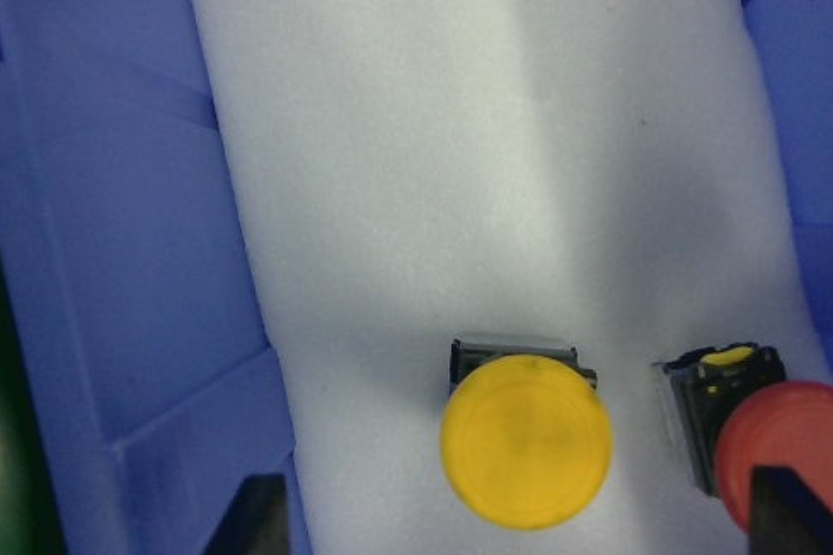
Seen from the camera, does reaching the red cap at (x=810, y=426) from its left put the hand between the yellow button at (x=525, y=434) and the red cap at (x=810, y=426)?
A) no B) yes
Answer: B
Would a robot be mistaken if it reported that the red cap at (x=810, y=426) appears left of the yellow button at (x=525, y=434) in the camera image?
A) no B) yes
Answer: B
